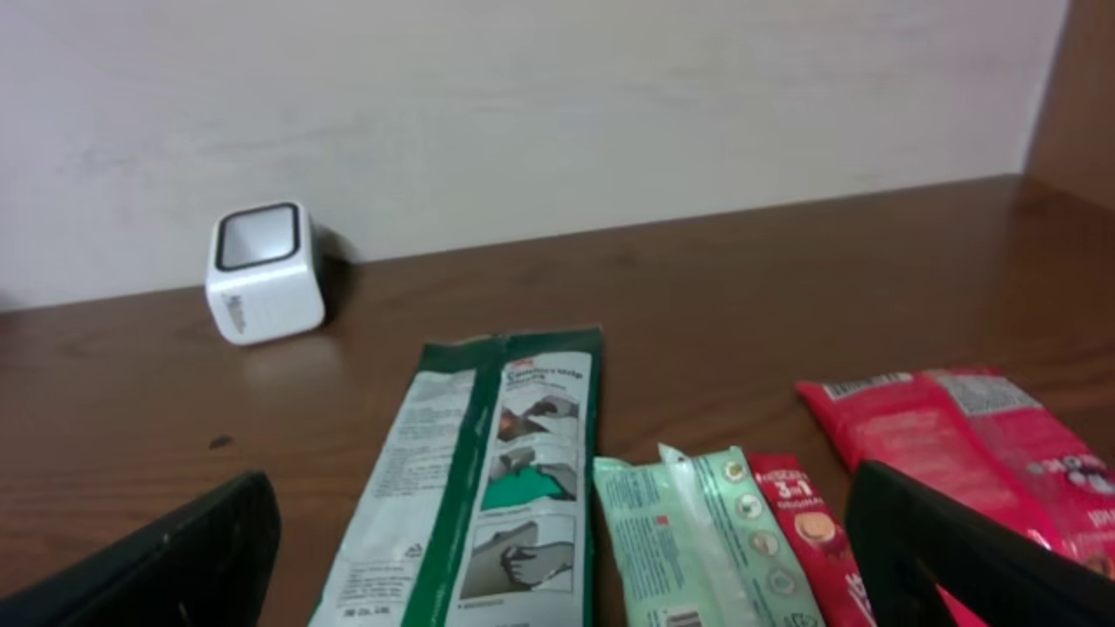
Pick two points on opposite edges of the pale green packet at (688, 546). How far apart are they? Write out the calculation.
Real size ≈ 7.4 cm
Opposite edges: (617, 563), (777, 526)
Apparent size = √((777 - 617)² + (563 - 526)²) = 164 px
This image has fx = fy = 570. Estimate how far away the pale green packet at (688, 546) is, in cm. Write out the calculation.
Distance = focal length × real size / apparent size = 570 × 7.4 / 164 = 25.7 cm
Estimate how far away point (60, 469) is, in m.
0.38
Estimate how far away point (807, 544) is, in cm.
25.4
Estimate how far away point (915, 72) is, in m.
0.56
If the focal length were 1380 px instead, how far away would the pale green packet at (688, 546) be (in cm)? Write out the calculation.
Distance = focal length × real size / apparent size = 1380 × 7.4 / 164 = 62.3 cm
